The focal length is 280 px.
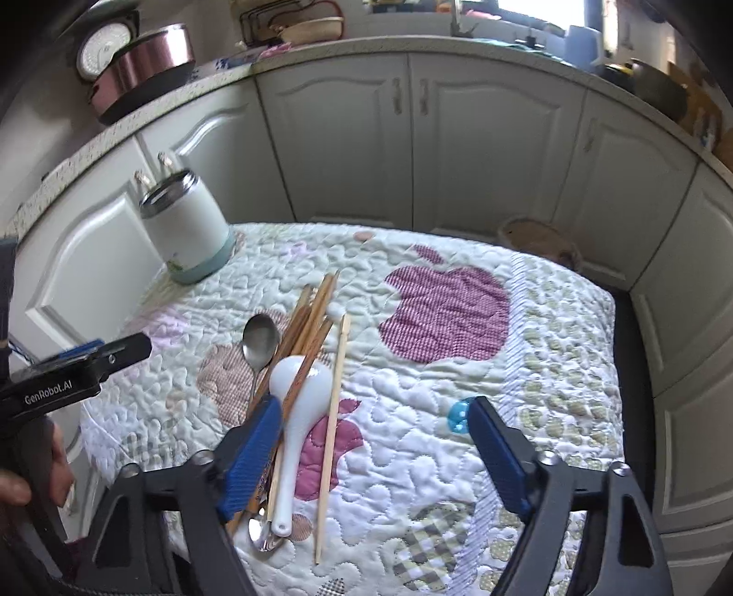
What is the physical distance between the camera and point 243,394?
0.230 m

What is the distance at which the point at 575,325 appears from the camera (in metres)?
0.219

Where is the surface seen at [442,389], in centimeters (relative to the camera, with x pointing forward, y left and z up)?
(20.9, -5.6, -4.9)

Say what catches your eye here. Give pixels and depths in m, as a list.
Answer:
- white ceramic spoon [298, 404]: 0.205 m
- small blue bead [458, 416]: 0.195 m
- single chopstick [333, 427]: 0.203 m

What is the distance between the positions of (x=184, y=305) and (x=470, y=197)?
2.628ft

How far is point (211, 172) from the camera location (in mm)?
564

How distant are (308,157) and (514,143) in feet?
2.049

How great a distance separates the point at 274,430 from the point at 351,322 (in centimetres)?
16.0

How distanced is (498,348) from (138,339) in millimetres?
276

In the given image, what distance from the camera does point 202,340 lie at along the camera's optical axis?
10.68 inches

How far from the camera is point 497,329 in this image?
0.233 metres

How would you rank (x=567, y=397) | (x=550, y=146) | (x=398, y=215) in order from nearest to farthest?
(x=567, y=397), (x=550, y=146), (x=398, y=215)

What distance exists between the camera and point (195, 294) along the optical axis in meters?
0.316

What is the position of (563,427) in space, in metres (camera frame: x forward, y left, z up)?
(0.172, -0.152, -0.079)

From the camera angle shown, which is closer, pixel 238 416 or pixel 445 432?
pixel 445 432

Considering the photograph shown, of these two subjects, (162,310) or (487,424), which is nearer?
(487,424)

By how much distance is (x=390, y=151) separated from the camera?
70.8 cm

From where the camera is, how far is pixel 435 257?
0.284 meters
